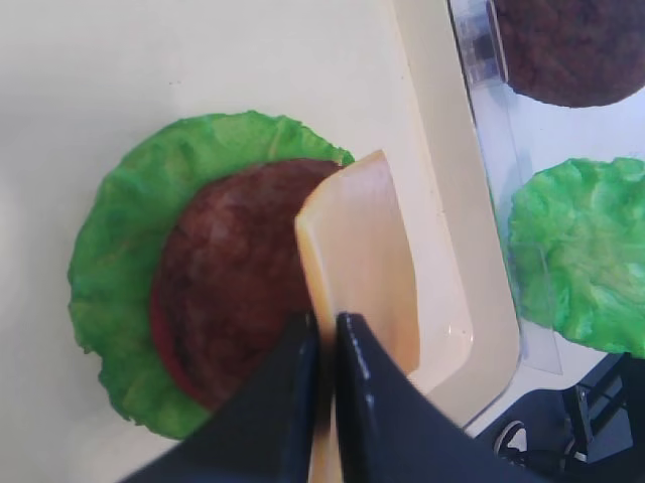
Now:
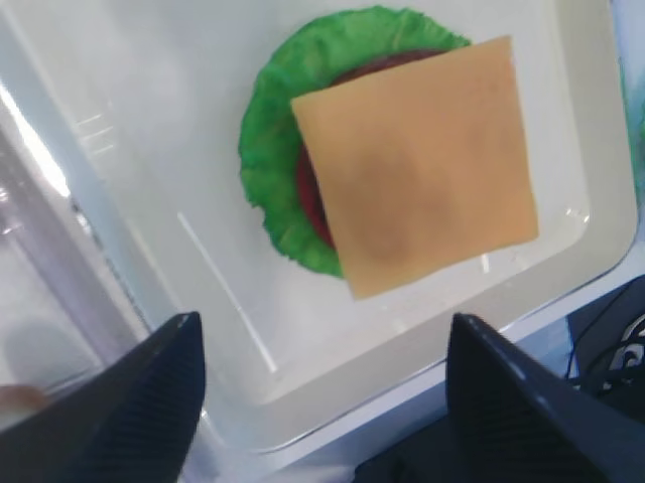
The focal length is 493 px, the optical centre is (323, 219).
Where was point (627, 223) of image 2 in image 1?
[510, 342]
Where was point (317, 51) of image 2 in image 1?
[181, 156]
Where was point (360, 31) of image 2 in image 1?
[232, 137]
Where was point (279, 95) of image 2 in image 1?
[130, 205]
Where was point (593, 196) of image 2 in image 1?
[474, 315]
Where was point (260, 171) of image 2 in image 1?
[99, 303]
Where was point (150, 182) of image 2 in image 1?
out of view
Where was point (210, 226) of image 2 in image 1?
[20, 383]
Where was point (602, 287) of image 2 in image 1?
[495, 413]
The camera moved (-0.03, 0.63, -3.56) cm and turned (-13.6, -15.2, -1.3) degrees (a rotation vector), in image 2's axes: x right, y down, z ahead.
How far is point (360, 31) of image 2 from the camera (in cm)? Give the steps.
Same point in image 1: (232, 137)
Lens distortion: small
Corrected for the turn = (232, 137) rotated by (13.6, 15.2, 1.3) degrees = (366, 10)
Shift in y = 10 - 31 = -21 px
Pixels from centre = 10 - 219 = -209 px
Depth = (focal length × move down - pixels from centre × move ahead) / shift = (493 × 0.63 - (-209) × (-3.56)) / (-21) = (310.59 - 744.04) / (-21) = -433.45 / (-21) = 20.6 cm
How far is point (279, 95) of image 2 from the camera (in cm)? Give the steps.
Same point in image 1: (130, 205)
Lens distortion: small
Corrected for the turn = (130, 205) rotated by (13.6, 15.2, 1.3) degrees = (268, 86)
Shift in x = 268 - 279 = -11 px
Pixels from centre = 268 - 323 = -55 px
Depth = (focal length × move right - pixels from centre × move ahead) / shift = (493 × (-0.03) - (-55) × (-3.56)) / (-11) = (-14.79 - 195.8) / (-11) = -210.59 / (-11) = 19.1 cm
